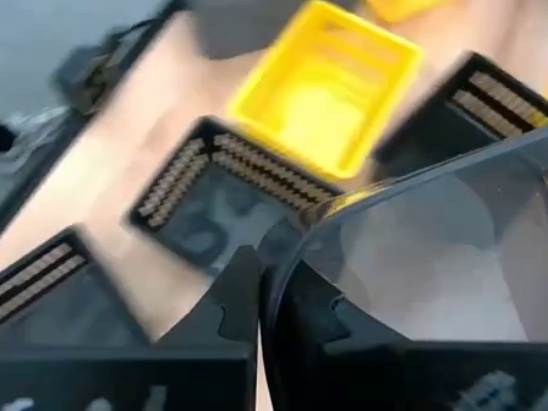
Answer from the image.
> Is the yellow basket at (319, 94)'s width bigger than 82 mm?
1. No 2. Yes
2.
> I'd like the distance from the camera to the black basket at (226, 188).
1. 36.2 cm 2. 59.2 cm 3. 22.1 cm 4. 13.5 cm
1.
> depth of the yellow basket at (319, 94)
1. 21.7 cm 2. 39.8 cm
2.
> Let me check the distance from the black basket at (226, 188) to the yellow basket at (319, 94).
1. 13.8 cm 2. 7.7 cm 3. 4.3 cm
1.
